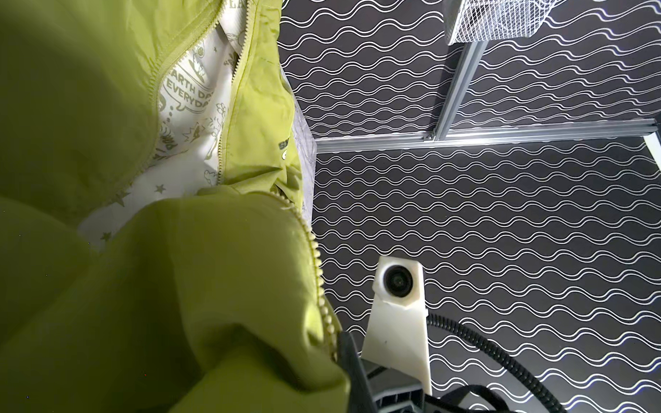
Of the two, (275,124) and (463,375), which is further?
(463,375)

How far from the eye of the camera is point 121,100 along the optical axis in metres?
0.143

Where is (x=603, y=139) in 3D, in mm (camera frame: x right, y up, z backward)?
(724, 167, -646)

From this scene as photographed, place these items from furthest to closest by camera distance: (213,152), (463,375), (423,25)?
(463,375) > (423,25) > (213,152)

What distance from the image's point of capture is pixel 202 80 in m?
0.215

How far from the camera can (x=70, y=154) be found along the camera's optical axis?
12.8 centimetres

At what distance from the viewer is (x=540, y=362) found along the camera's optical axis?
0.544 m

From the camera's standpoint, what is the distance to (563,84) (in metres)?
0.537

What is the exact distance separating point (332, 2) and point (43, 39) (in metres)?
0.438

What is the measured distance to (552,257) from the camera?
59.7 cm

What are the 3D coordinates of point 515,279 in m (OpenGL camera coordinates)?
(0.443, -0.161, -0.598)

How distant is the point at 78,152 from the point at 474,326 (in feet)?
2.359

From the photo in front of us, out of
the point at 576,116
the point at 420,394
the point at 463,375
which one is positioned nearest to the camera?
the point at 420,394

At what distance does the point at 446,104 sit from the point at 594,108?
360mm

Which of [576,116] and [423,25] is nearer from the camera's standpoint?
[423,25]

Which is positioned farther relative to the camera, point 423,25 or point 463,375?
point 463,375

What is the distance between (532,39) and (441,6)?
19.4 centimetres

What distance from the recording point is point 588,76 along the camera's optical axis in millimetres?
513

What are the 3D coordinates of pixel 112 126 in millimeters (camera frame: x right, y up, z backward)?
(-133, 46, -142)

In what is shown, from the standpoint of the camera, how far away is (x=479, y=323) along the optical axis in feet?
1.920

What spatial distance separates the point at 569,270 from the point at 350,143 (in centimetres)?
61.7

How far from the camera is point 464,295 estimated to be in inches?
23.88

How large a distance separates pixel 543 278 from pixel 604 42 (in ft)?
1.532
